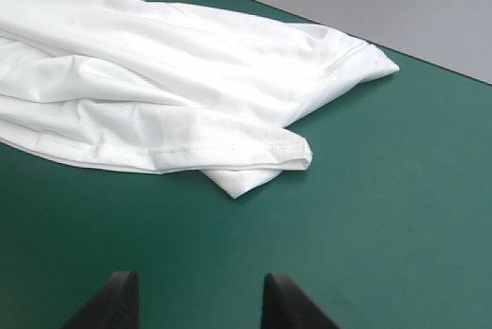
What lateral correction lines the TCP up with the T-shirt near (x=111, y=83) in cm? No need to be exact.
8 to the left

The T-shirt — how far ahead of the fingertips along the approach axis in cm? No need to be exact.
31

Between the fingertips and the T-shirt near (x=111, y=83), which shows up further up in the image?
the T-shirt near (x=111, y=83)

